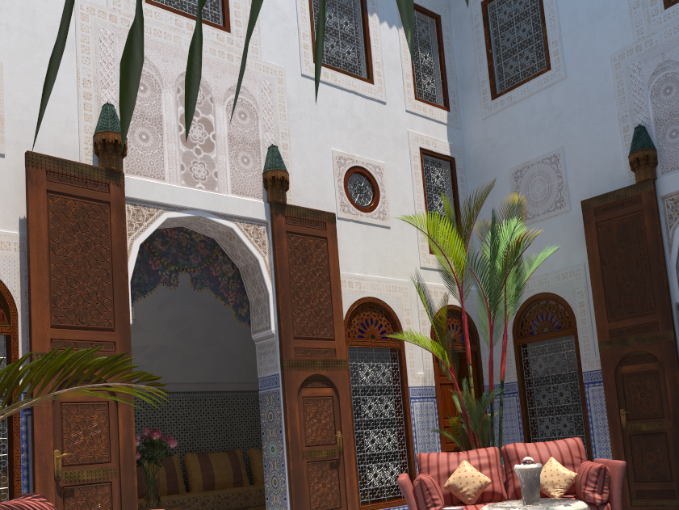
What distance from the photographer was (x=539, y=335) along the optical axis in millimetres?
5960

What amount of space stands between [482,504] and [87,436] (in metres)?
2.39

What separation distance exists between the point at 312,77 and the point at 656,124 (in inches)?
104

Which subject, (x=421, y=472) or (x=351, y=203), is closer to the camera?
(x=421, y=472)

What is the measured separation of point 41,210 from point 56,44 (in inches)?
130

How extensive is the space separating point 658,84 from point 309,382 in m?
3.40

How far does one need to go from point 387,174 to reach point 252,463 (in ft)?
10.4

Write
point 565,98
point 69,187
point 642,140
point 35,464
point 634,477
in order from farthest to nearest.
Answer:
point 565,98 > point 642,140 > point 634,477 > point 69,187 > point 35,464

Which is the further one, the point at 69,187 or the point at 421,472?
the point at 421,472

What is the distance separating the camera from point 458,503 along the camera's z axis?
4374 mm

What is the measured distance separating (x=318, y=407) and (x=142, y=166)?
1.99m

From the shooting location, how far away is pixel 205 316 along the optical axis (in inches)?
286

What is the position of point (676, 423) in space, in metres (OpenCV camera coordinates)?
(2.40, 1.19, 4.85)

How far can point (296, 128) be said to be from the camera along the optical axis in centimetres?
558

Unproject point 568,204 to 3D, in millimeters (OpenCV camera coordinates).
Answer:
(1890, -408, 5886)

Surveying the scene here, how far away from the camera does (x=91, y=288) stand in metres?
4.15

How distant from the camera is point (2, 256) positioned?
396 centimetres

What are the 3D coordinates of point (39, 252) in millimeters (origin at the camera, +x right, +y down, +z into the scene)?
(-1647, -6, 3985)

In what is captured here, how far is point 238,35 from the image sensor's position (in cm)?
543

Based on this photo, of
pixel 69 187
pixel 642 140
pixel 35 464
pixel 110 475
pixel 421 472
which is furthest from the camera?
pixel 642 140

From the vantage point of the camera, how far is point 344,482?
16.2 feet

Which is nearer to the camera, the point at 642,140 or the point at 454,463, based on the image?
the point at 454,463

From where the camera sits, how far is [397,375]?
569 centimetres
